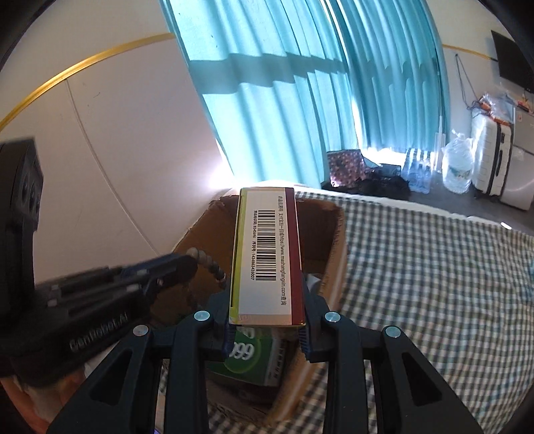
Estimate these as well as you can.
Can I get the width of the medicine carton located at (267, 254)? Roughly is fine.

Probably around 3 cm.

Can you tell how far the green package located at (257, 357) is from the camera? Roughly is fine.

The camera is 19 cm from the green package located at (257, 357).

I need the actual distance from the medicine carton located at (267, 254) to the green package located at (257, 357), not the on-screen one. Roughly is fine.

Best guess: 16 cm.

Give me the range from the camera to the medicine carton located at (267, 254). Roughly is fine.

The camera is 9 cm from the medicine carton located at (267, 254).

